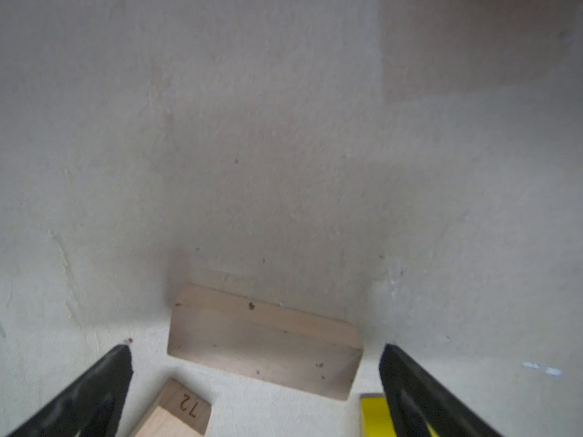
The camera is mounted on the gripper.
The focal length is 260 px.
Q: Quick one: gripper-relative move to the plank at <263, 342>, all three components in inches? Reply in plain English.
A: Looks like 0.1 inches to the right, 0.0 inches up and 0.3 inches forward.
